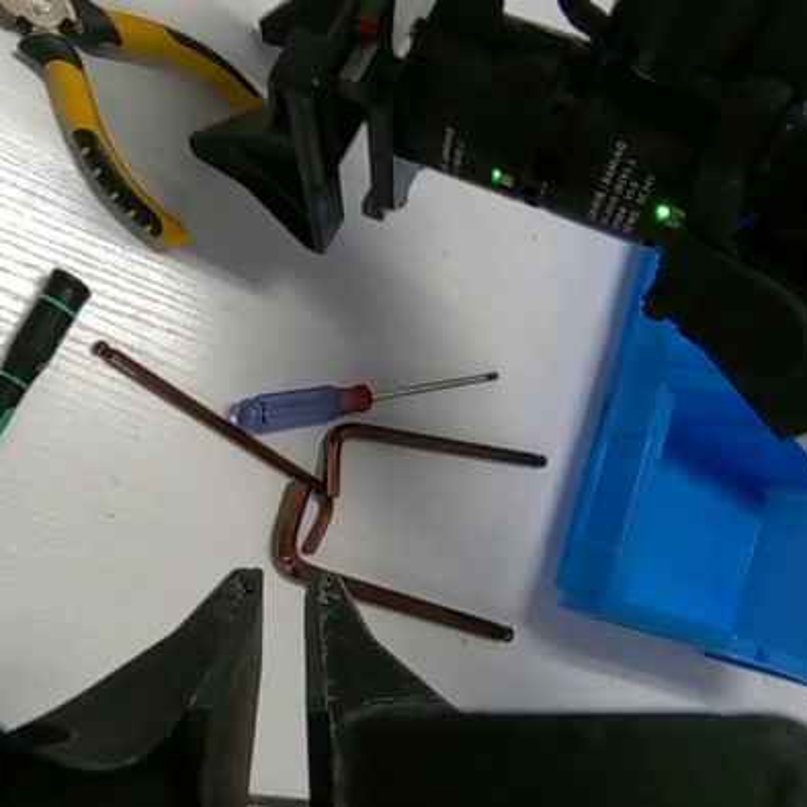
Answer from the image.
**Which of the thin screwdriver at (320, 404) or the long brown hex key at (293, 564) sits with a smaller gap to the image's lower border?**
the long brown hex key

**A person stands opposite the camera, facing it. Is 'reach left from the thin screwdriver at (320, 404)' the right advice for getting the green-handled screwdriver at (62, 298)?**
no

**Which of the thin screwdriver at (320, 404) or the long brown hex key at (293, 564) survives longer if the picture is cropped downward from its top?**
the long brown hex key

